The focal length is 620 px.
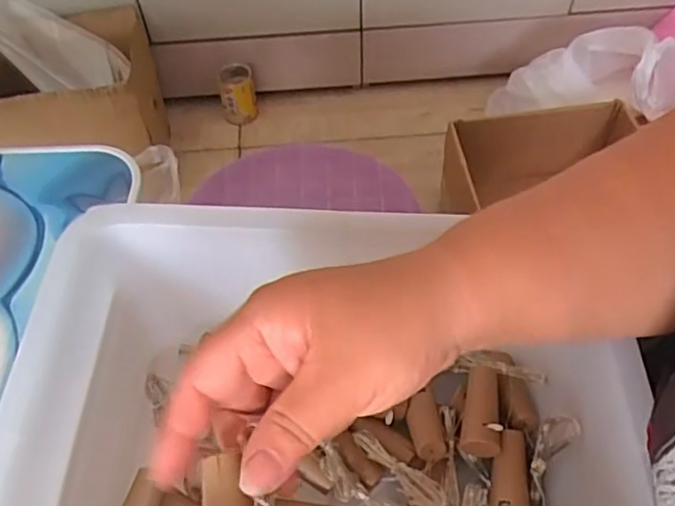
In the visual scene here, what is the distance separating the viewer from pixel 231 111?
1196 millimetres

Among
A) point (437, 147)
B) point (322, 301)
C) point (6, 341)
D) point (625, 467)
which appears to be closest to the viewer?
point (322, 301)

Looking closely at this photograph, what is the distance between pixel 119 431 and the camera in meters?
0.37

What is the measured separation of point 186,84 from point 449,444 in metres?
1.00

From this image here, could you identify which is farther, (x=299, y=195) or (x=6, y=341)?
(x=299, y=195)

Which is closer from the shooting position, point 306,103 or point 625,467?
point 625,467

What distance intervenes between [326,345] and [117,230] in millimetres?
157

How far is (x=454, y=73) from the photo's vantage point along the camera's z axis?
1.24 meters

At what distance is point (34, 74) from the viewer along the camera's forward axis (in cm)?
104.3

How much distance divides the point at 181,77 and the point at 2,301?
0.90 metres

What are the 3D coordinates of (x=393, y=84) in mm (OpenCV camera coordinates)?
(111, -335, 1240)

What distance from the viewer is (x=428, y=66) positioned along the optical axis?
121.6cm

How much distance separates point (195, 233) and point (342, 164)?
0.46m

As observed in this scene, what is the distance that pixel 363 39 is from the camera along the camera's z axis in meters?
1.15

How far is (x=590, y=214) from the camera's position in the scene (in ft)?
0.89

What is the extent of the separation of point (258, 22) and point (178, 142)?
269 millimetres

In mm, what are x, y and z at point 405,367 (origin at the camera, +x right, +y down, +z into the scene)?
(25, 43, 232)

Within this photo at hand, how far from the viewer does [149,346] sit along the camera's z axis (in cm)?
38.9

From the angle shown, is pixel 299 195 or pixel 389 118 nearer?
pixel 299 195

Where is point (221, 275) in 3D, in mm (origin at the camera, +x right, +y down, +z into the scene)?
(-67, 13, 362)

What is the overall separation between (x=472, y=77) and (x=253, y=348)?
111.8 cm

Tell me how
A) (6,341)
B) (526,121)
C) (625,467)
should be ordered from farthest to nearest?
1. (526,121)
2. (6,341)
3. (625,467)

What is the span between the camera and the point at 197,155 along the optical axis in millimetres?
1178
